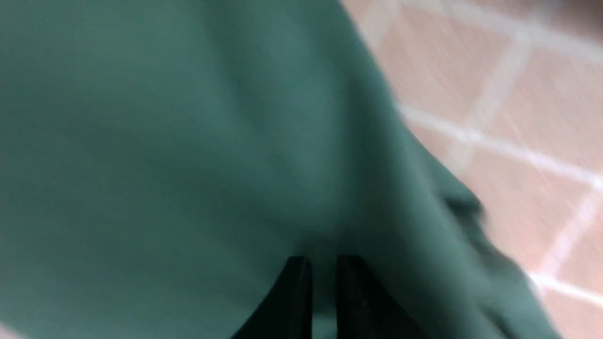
depth to the spot at pixel column 79, row 68: 12 cm.
lens-to-spot at pixel column 556, row 310 distance: 14 cm.
sensor-to-spot at pixel column 477, row 69 distance: 13 cm.
depth reading for the spot at pixel column 566, row 157: 13 cm.
the spot at pixel column 151, row 303 z distance from camera: 13 cm.
the spot at pixel column 567, row 321 vs the spot at pixel column 380, row 201 closest: The spot at pixel column 380, row 201.
